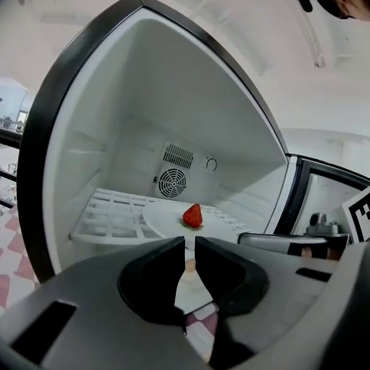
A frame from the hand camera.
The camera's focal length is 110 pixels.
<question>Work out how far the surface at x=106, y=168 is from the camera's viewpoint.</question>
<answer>About 22.3 centimeters</answer>
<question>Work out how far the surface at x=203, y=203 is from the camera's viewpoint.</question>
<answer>About 39.4 centimeters</answer>
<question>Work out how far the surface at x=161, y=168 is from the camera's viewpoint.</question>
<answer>About 28.7 centimeters</answer>
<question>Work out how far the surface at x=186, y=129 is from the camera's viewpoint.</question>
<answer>About 25.4 centimeters</answer>
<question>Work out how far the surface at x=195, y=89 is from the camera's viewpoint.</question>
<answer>About 11.8 centimeters</answer>
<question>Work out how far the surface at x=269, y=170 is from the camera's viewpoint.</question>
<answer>About 26.2 centimeters</answer>
